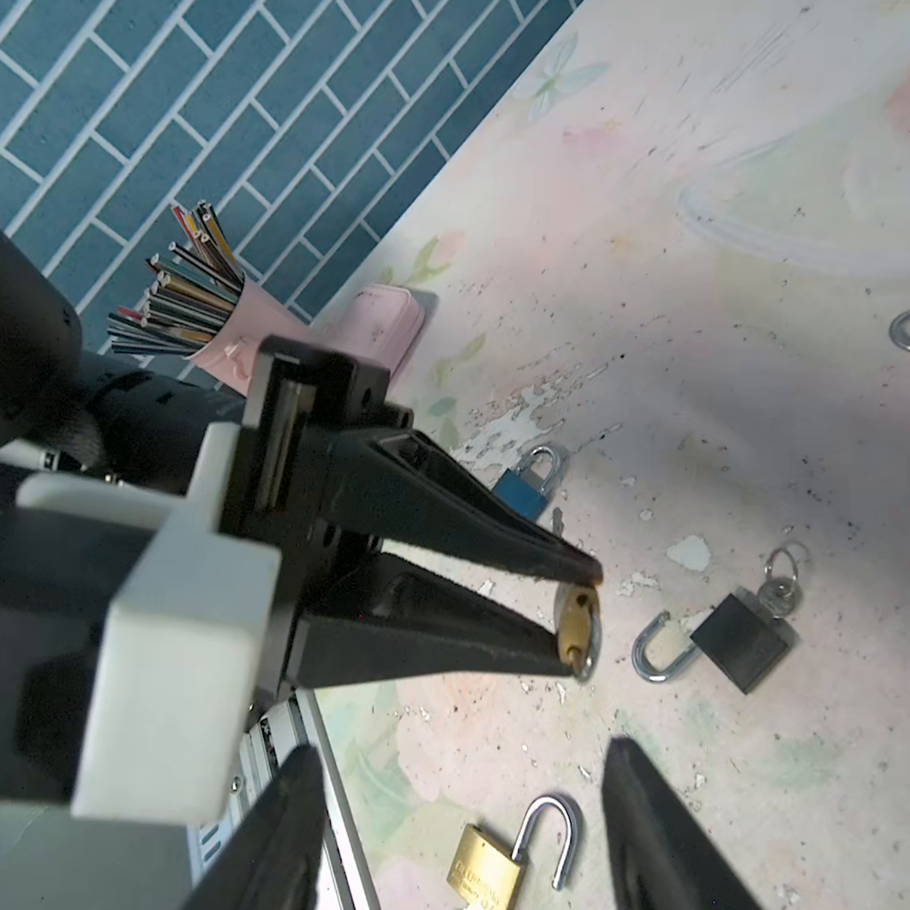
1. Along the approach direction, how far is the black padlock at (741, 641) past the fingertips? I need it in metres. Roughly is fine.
Approximately 0.13 metres.
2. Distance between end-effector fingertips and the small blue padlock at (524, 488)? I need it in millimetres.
280 millimetres from the fingertips.
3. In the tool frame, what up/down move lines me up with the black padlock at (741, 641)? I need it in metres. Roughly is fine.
You'd move 0.11 metres down.
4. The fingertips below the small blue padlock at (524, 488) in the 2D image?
Yes.
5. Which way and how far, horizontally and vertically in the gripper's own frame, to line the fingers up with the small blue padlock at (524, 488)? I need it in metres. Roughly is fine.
Go 0.05 metres right and 0.11 metres down.
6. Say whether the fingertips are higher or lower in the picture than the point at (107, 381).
The fingertips are lower in the picture.
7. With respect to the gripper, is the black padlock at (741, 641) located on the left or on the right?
I'm going with right.
